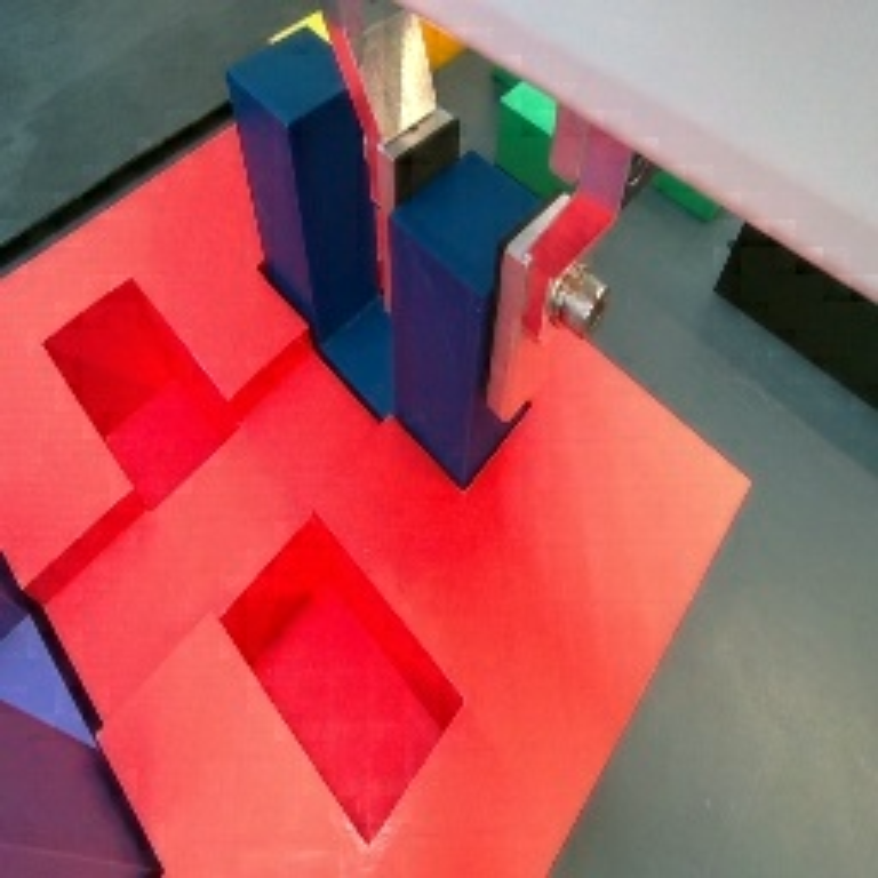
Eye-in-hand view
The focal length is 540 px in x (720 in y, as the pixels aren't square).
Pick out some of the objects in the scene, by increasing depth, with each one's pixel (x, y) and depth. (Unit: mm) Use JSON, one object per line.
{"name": "red block with holes", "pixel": [313, 649], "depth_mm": 184}
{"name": "green block", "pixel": [526, 135], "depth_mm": 292}
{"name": "green block", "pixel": [673, 186], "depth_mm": 303}
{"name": "yellow block", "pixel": [440, 46], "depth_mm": 354}

